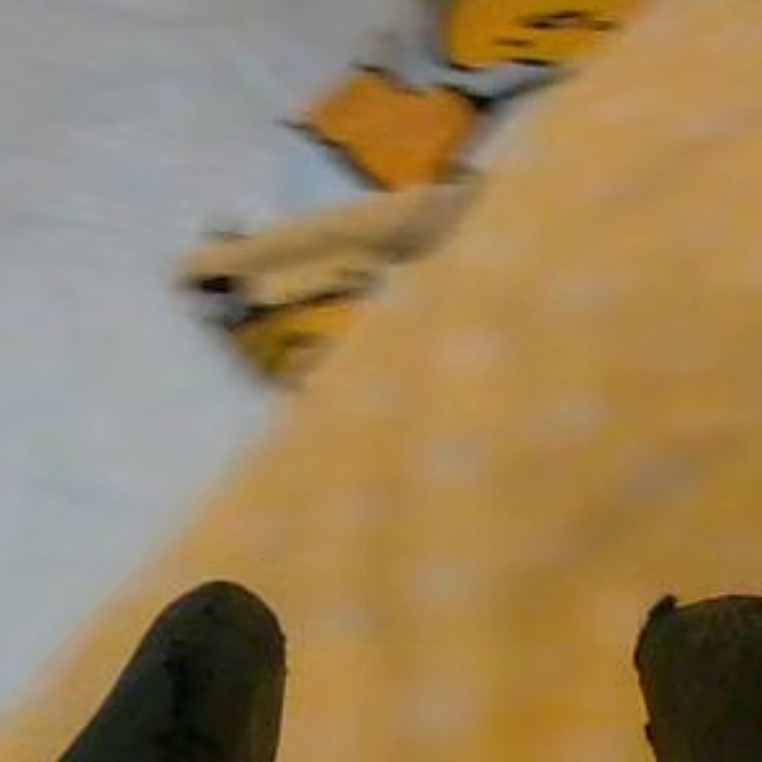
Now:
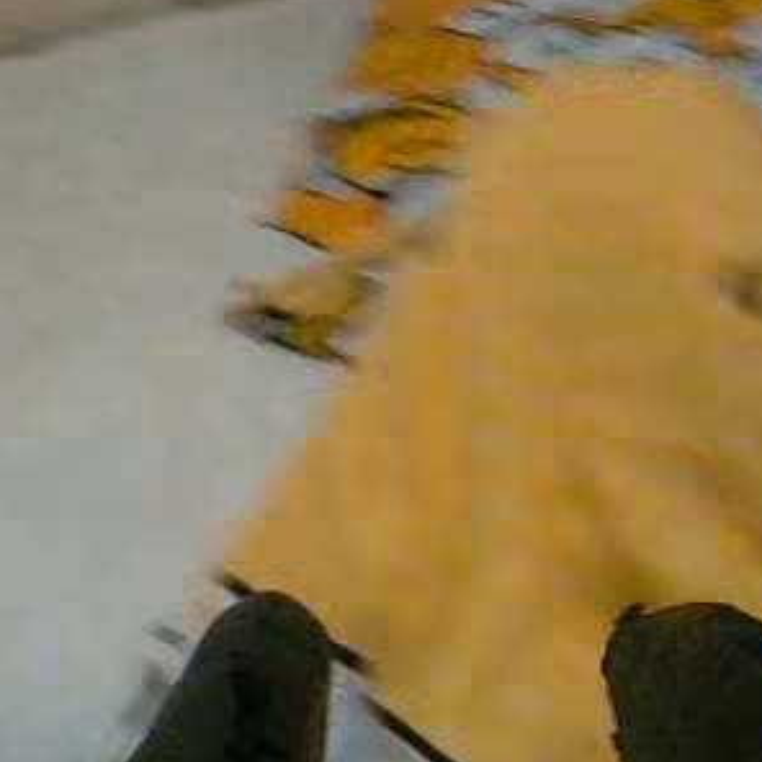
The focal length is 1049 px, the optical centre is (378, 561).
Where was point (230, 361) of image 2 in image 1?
[160, 360]
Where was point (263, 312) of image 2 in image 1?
[234, 283]
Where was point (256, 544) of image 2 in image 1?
out of view
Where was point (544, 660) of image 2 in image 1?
out of view
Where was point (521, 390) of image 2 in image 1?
[487, 646]
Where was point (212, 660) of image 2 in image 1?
on the gripper
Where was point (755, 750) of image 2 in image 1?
on the gripper
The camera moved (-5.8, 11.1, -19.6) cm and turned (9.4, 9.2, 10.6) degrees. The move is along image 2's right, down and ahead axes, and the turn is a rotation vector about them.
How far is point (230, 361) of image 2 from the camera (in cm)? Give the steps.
Match in image 1: (160, 360)
Lens distortion: small
Corrected for the turn = (160, 360) rotated by (-9.4, -9.2, -10.6) degrees = (-37, 589)
Disparity in x = -37 − 230 = -267 px
Pixels from centre = -37 − 378 = -415 px
Depth = (focal length × move right − pixels from centre × move ahead) / disparity = (1049 × (-5.8) − (-415) × (-19.6)) / (-267) = (-6084.2 − 8134) / (-267) = -14218.2 / (-267) = 53.3 cm
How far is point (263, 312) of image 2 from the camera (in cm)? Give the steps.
Match in image 1: (234, 283)
Lens distortion: small
Corrected for the turn = (234, 283) rotated by (-9.4, -9.2, -10.6) degrees = (30, 500)
Disparity in x = 30 − 263 = -233 px
Pixels from centre = 30 − 378 = -348 px
Depth = (focal length × move right − pixels from centre × move ahead) / disparity = (1049 × (-5.8) − (-348) × (-19.6)) / (-233) = (-6084.2 − 6820.8) / (-233) = -12905 / (-233) = 55.4 cm
